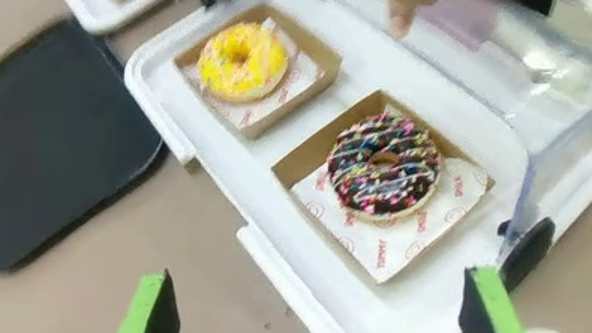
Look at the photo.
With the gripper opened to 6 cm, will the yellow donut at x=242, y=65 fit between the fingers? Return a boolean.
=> False
